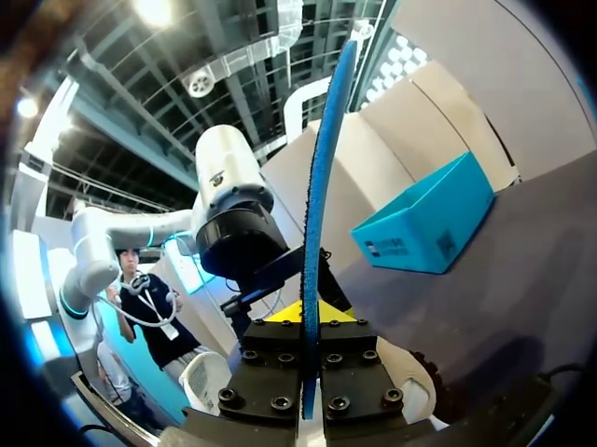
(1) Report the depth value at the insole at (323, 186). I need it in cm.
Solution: 8 cm
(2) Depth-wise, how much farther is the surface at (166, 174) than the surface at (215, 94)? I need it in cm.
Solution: 80 cm
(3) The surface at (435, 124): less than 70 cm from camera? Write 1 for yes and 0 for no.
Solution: 0
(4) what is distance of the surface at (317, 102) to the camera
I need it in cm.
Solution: 541 cm
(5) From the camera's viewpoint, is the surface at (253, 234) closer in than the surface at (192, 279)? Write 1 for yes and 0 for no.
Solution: 1
